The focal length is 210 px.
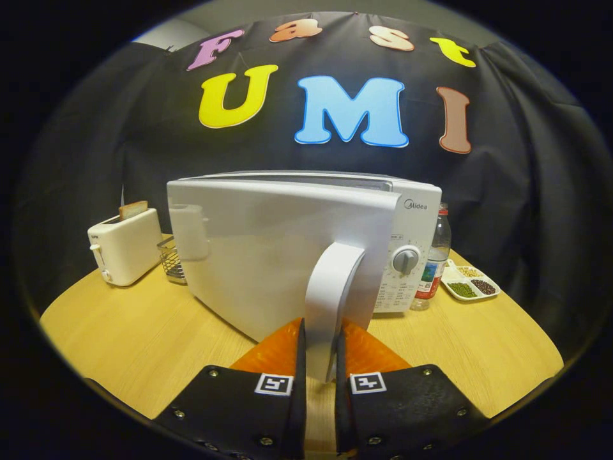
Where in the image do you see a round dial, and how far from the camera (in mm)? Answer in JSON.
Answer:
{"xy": [405, 260], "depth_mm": 255}

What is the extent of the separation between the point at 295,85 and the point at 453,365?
0.88m

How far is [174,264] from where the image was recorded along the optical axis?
1.451 ft

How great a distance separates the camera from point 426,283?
301 mm

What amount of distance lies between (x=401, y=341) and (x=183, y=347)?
0.33 metres

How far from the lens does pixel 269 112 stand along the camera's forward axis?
57.4cm

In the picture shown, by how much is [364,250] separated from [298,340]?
2.82 inches

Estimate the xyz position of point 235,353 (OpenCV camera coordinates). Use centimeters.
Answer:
(-10.3, 19.5, 23.1)

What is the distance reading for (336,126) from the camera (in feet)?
1.82

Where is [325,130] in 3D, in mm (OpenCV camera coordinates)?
(53, -348, 565)

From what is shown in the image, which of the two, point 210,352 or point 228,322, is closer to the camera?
point 210,352

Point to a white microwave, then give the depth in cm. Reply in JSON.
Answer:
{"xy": [410, 211], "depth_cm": 23.4}

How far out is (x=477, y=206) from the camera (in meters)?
0.52

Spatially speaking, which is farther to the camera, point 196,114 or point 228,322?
point 196,114

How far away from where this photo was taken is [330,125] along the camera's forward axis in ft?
1.83

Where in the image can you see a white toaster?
[124, 246]

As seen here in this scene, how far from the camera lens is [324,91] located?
0.52 m

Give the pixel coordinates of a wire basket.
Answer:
(172,260)

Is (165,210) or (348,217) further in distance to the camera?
(165,210)

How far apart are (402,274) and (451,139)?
561 millimetres

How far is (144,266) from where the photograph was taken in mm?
418

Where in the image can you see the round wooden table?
(130,338)

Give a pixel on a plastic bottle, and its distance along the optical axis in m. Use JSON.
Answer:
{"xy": [434, 259], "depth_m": 0.282}
